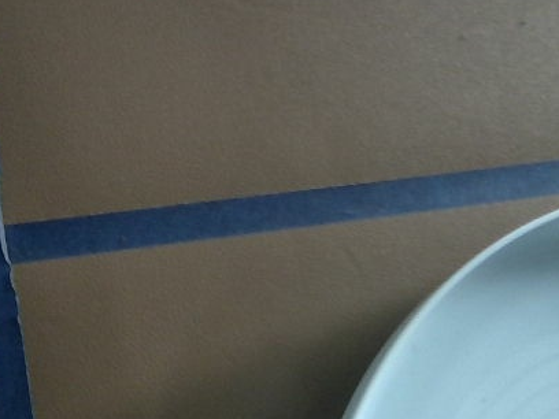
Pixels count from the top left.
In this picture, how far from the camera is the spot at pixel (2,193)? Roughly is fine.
183 mm
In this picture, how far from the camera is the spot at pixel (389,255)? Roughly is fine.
211 mm
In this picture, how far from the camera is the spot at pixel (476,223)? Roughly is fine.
219 mm
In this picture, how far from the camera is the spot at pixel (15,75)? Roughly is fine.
187 mm
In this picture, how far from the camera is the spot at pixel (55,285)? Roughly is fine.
185 mm
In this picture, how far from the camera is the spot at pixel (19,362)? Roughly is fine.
180 mm
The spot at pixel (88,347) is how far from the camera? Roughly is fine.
186 mm
